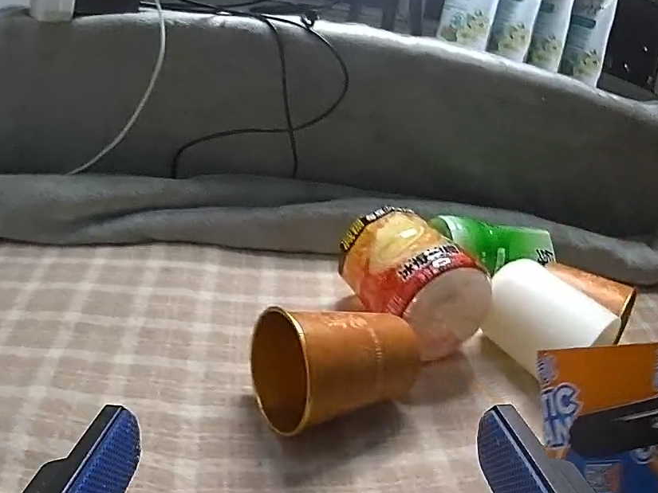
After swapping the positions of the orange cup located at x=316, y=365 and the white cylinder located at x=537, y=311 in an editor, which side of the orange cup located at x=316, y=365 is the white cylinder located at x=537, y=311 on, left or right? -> left
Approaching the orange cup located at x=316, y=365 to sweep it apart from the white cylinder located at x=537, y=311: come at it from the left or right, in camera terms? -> right
